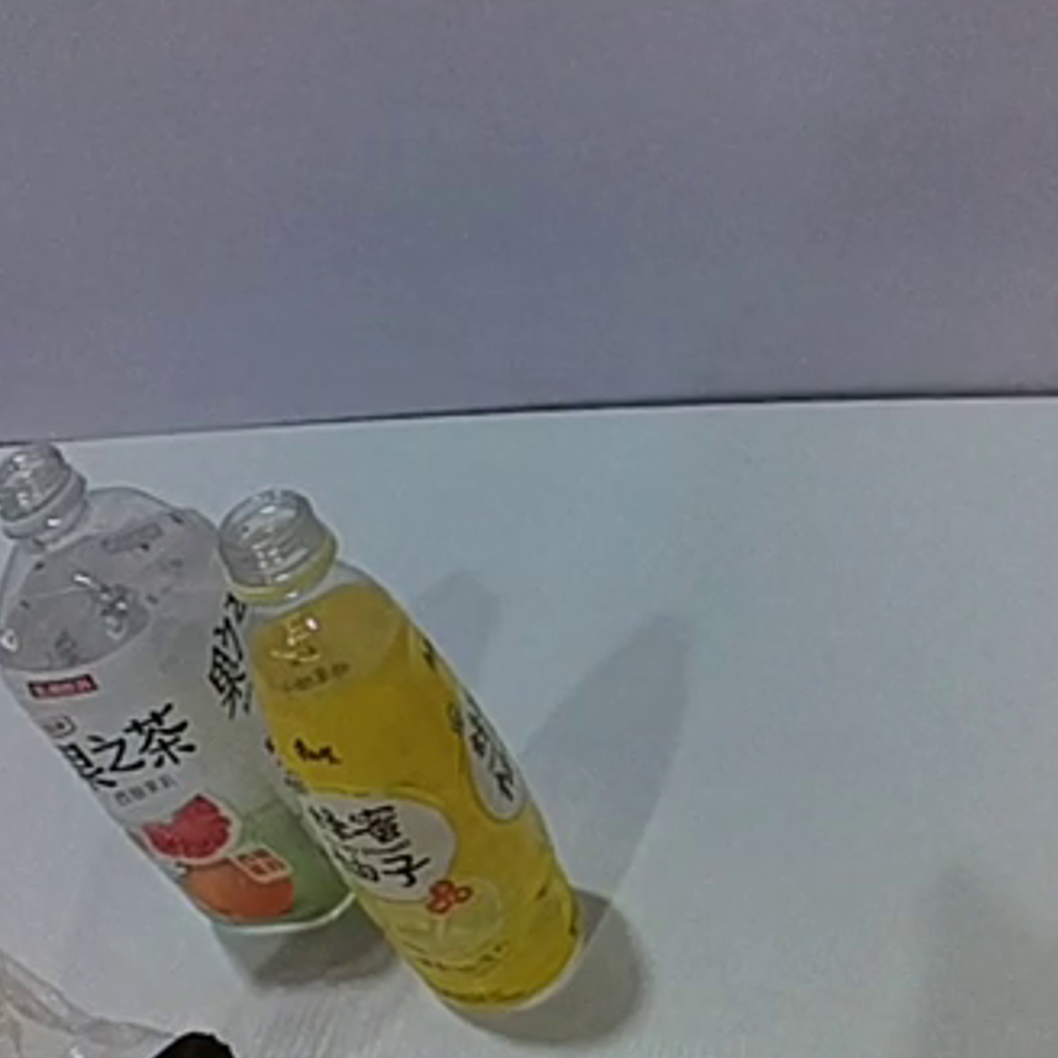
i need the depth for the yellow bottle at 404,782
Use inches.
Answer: 12.0in
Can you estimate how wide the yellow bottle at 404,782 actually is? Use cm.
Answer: 6.0cm
